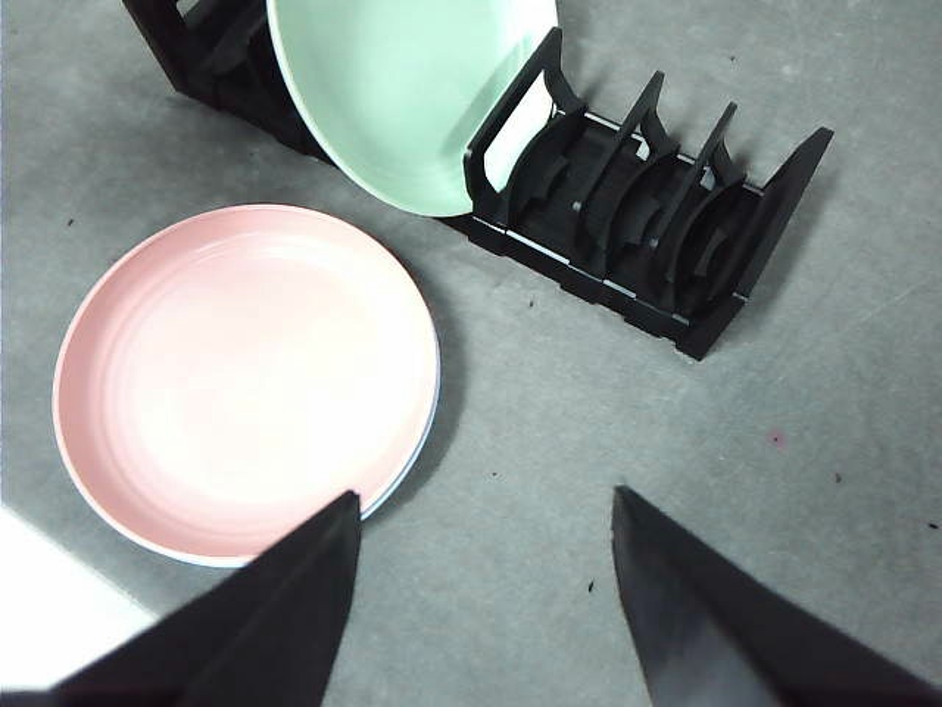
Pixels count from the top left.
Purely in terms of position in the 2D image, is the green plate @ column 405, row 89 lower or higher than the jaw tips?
In the 2D image, the green plate @ column 405, row 89 appears higher than the jaw tips.

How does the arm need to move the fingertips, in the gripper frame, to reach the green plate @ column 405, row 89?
4.5cm to the left, 7.4cm up and 31.1cm forward to reach the green plate @ column 405, row 89.

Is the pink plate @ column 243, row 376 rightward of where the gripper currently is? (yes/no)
No.

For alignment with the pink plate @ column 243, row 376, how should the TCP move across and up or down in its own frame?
To center the pink plate @ column 243, row 376 on the tool axis, the gripper moves 13.8cm to the left and 8.0cm down.

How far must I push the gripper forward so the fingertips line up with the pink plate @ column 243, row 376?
I'd say 24.9cm.

